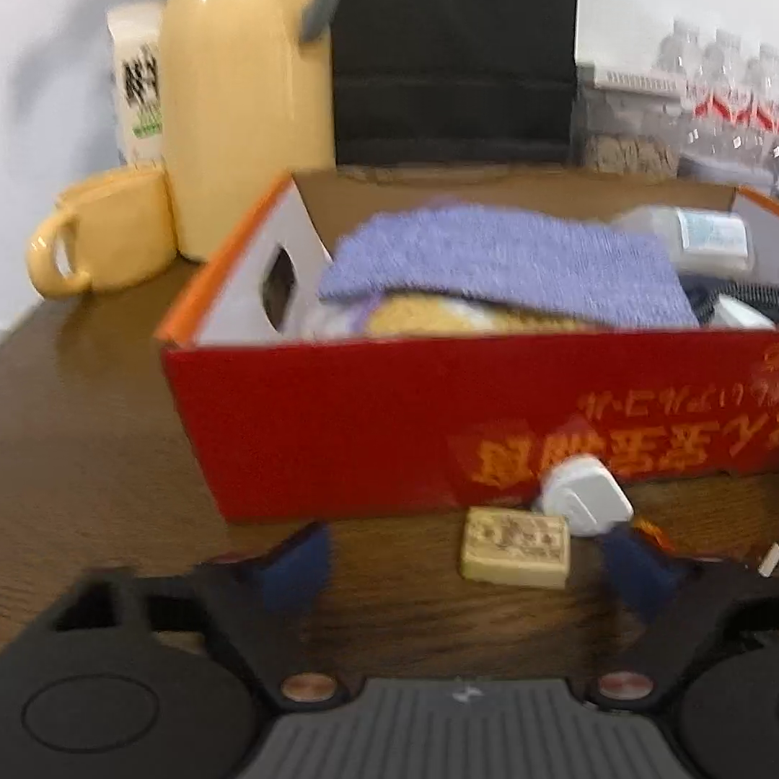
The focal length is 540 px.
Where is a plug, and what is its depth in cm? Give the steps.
Pixel: (585, 493)
Edges: (559, 517), (614, 478)
Apparent size = √((614 - 559)² + (517 - 478)²) = 67 px
True size ≈ 2.2 cm
Distance = focal length · true size / apparent size = 540 · 2.2 / 67 = 17.7 cm
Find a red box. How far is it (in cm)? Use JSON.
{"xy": [401, 427], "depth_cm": 15.3}
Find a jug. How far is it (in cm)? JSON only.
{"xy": [242, 81], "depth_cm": 30.0}
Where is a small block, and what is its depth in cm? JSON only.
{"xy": [518, 547], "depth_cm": 15.6}
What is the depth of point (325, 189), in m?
0.319
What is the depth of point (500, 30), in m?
0.419
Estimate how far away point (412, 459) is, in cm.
16.2
